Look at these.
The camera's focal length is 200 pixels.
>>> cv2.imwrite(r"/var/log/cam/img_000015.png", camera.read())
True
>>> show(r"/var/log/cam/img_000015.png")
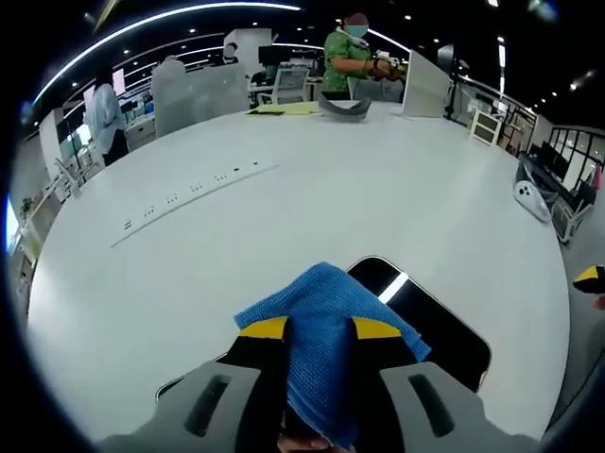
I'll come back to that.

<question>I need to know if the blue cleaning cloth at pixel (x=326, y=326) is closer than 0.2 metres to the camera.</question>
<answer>yep</answer>
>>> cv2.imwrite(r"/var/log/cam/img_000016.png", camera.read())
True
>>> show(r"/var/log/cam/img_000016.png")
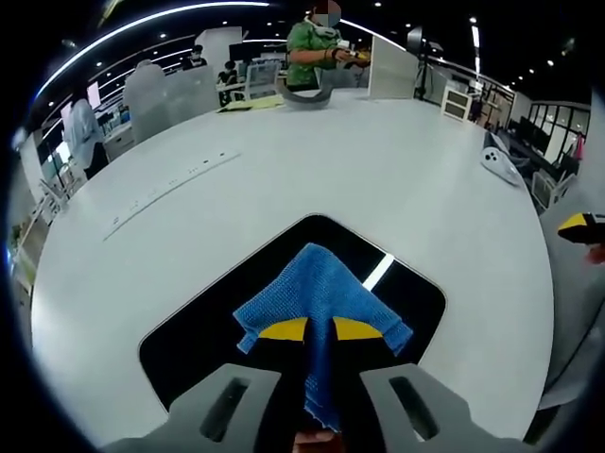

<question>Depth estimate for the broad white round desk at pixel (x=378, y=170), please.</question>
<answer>Roughly 0.286 metres.</answer>
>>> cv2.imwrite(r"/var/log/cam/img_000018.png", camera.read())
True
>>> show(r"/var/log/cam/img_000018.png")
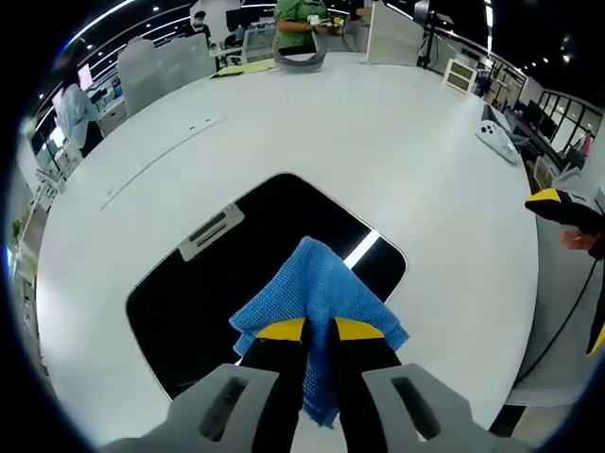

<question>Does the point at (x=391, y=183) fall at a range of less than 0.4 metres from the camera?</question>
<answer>yep</answer>
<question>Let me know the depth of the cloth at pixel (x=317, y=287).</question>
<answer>0.123 metres.</answer>
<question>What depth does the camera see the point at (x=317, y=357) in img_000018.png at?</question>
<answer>It's 0.098 metres away.</answer>
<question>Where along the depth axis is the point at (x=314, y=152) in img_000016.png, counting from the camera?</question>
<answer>About 0.322 metres from the camera.</answer>
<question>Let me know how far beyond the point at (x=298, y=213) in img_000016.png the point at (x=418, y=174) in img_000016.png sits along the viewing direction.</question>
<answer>Roughly 0.072 metres farther from the camera.</answer>
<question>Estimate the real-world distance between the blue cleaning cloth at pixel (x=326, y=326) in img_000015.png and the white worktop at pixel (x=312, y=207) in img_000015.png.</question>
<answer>0.148 metres</answer>
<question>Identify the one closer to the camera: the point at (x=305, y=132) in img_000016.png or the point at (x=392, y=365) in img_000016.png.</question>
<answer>The point at (x=392, y=365) in img_000016.png, I think.</answer>
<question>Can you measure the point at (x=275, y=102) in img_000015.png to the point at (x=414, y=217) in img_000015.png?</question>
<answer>roughly 2.467 metres</answer>
